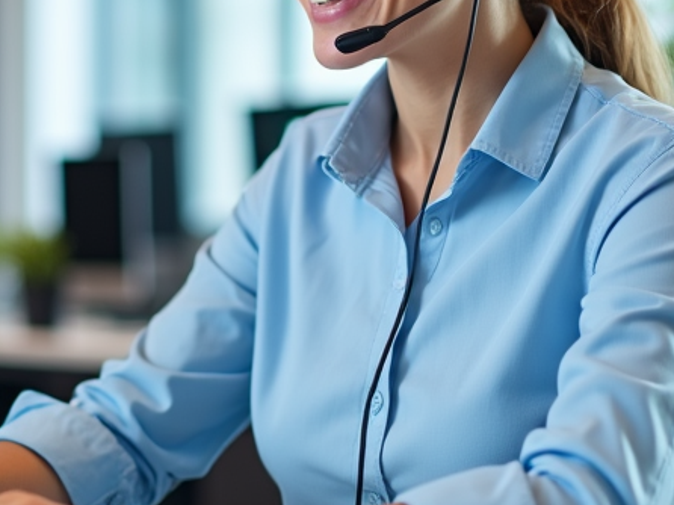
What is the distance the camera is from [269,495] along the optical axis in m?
2.73

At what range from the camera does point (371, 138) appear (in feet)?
4.71

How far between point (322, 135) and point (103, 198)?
2.54 metres

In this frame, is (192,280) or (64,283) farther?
(64,283)

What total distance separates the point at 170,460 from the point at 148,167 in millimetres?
2819

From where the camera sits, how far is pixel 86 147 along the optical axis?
6514 millimetres

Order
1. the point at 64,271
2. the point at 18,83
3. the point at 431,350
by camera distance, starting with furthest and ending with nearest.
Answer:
the point at 18,83
the point at 64,271
the point at 431,350

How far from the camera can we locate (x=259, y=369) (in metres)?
1.38

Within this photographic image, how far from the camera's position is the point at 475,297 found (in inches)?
49.4

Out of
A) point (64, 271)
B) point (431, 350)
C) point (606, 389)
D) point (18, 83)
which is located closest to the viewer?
point (606, 389)

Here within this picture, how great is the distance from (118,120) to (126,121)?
0.03m

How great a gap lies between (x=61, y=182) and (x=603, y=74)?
9.40 ft

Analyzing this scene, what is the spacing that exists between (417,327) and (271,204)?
22 cm

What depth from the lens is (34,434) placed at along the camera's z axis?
1.29 meters

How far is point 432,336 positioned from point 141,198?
9.16ft

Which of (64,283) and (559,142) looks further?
(64,283)

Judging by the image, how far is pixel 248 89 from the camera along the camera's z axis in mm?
6174

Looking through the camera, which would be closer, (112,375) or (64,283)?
(112,375)

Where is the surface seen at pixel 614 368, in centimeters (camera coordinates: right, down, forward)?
(17, 7, 104)

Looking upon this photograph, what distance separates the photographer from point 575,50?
1.40m

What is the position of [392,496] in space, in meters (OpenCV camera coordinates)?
(0.04, 0.18, 1.27)

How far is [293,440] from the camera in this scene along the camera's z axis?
133cm

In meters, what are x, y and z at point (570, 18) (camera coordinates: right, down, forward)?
(0.20, -0.20, 1.45)
